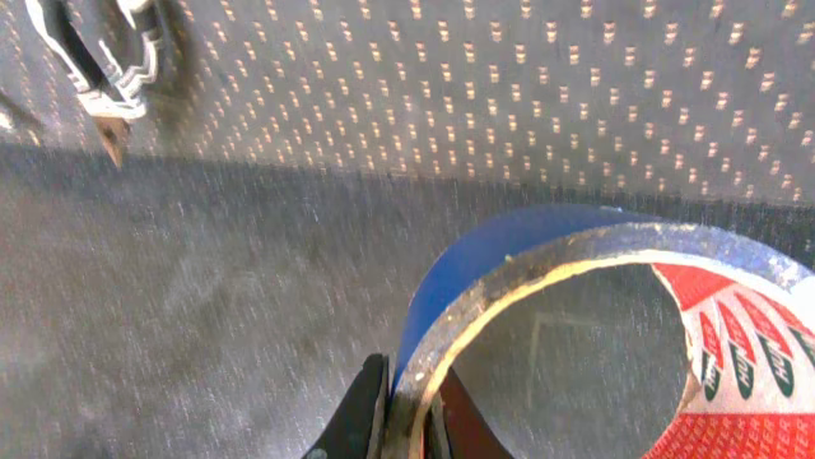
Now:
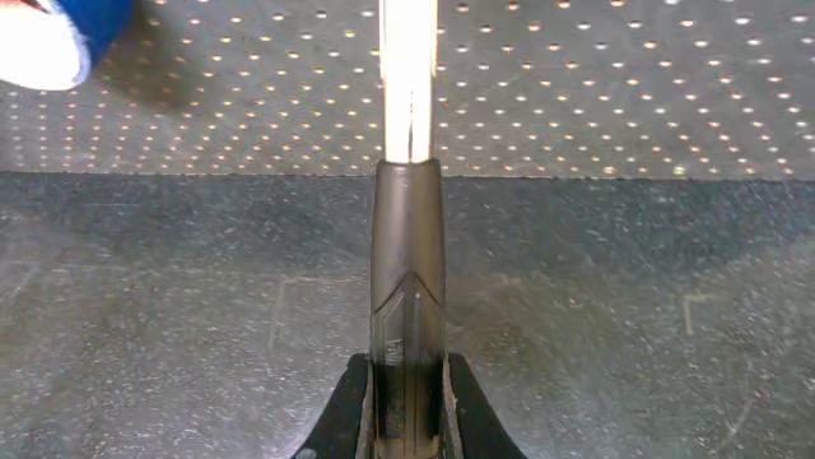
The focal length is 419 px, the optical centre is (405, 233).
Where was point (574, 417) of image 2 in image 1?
out of view
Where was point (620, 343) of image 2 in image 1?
out of view
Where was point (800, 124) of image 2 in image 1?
out of view
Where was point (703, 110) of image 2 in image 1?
out of view
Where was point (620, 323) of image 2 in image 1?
out of view
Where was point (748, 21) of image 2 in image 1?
out of view
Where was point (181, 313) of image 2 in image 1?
[389, 327]
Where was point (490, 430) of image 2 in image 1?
on the gripper
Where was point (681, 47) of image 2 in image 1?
out of view
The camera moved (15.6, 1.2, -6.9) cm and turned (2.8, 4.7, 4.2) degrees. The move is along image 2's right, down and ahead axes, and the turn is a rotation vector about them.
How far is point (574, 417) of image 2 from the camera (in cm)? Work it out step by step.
In image 1: out of view, so can't triangulate
Estimated depth ≈ 27.5 cm
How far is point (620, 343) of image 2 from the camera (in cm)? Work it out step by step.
In image 1: out of view, so can't triangulate
Estimated depth ≈ 28.9 cm
